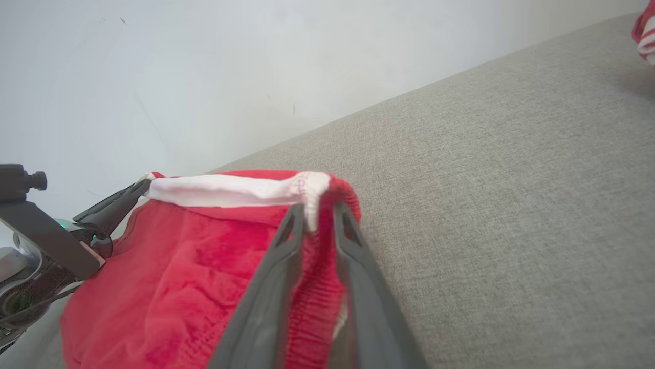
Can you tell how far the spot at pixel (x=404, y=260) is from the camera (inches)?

5.2in

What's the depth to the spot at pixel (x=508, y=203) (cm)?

13.3cm

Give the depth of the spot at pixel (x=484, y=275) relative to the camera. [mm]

112mm

